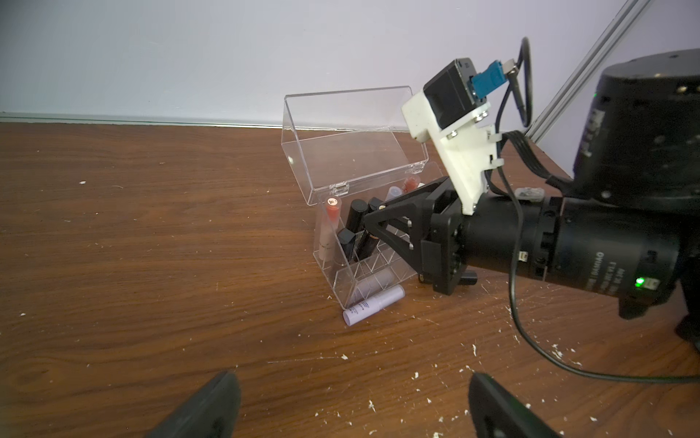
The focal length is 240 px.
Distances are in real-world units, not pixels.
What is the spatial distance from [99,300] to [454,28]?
2.230 feet

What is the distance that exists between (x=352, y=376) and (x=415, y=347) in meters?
0.082

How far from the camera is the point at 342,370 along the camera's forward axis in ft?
0.846

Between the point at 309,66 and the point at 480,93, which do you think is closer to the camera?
the point at 480,93

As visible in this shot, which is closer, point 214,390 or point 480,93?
point 214,390

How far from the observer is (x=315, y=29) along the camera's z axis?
42.9cm

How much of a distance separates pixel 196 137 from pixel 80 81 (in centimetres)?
19.2

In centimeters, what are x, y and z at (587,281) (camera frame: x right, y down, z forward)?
(14.0, 2.4, 14.5)

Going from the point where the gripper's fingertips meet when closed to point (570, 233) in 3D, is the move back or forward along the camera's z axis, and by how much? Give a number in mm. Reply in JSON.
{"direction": "forward", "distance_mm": 51}

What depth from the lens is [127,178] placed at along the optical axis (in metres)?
0.351

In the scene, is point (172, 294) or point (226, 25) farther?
point (226, 25)

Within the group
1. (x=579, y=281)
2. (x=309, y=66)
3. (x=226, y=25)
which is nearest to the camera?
(x=579, y=281)

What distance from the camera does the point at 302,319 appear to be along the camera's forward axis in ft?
0.921

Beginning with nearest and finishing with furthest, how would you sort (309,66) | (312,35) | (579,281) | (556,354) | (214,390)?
(214,390) < (579,281) < (556,354) < (312,35) < (309,66)

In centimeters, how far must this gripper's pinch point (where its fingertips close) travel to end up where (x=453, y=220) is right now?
12.2

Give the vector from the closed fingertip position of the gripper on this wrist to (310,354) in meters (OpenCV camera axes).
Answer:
(-0.042, 0.065, 0.166)

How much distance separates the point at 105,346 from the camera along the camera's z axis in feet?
0.760

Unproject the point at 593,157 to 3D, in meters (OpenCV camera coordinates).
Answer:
(0.124, -0.039, 0.125)

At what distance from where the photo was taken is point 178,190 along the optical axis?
1.165 ft

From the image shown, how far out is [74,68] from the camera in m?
0.390

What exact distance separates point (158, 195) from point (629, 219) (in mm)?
474

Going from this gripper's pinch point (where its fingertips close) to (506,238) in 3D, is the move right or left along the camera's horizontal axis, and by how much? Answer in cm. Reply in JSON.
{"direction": "right", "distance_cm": 10.6}

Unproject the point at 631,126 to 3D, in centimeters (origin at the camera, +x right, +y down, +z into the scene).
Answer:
(12.5, -4.7, 10.9)

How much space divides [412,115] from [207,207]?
0.303 meters

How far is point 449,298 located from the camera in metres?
0.335

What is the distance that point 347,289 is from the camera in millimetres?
282

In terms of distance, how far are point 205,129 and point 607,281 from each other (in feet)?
1.808
